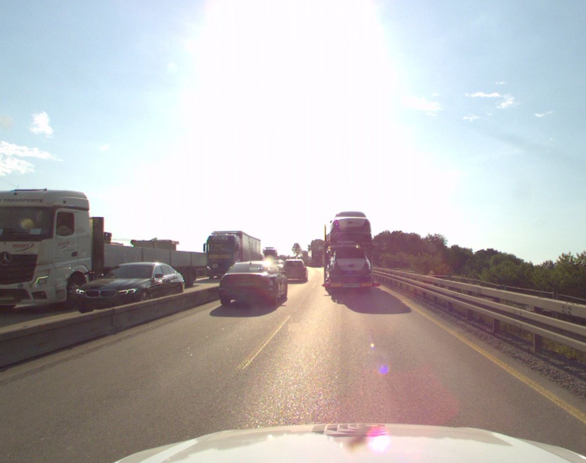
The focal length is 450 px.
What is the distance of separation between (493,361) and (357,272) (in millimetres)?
13196

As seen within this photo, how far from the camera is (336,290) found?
21.8m

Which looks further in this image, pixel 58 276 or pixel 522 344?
pixel 58 276

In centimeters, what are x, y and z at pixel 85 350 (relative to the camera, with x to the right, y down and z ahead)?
(-347, 201, 796)

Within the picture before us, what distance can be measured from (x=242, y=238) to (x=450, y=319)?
30.9 m

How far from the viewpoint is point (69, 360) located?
7.13 m

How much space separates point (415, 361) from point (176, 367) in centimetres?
344

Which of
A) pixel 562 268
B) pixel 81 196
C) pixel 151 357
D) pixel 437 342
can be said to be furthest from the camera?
pixel 562 268

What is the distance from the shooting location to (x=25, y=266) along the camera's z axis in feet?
45.7

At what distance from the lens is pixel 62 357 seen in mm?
7328

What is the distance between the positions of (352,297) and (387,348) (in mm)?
10464

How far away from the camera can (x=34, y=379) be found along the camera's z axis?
6.05 m

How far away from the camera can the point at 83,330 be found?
8.77m

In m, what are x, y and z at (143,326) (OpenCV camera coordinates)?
(-3.28, 2.14, 10.40)

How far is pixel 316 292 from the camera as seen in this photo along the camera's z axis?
20.6 m

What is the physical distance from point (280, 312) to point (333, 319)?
7.29ft

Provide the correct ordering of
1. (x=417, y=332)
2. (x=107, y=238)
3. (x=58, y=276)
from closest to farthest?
(x=417, y=332), (x=58, y=276), (x=107, y=238)

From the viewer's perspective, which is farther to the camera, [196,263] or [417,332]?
[196,263]

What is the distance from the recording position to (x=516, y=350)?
6.93 metres

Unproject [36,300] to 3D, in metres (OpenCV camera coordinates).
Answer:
(-7.19, 1.96, 13.54)

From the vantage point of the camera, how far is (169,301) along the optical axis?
12.9 m

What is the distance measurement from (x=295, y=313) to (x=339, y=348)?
16.7ft
